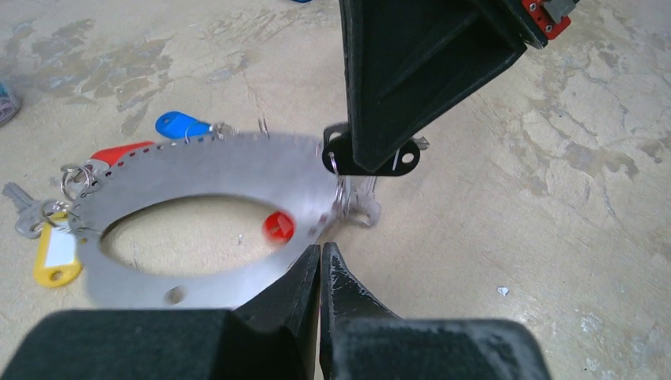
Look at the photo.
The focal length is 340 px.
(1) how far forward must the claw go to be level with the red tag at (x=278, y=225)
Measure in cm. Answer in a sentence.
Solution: The axial distance from the jaws to the red tag at (x=278, y=225) is 4.3 cm.
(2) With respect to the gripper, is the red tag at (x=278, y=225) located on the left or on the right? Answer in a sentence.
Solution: With respect to the fingers, the red tag at (x=278, y=225) is located on the left.
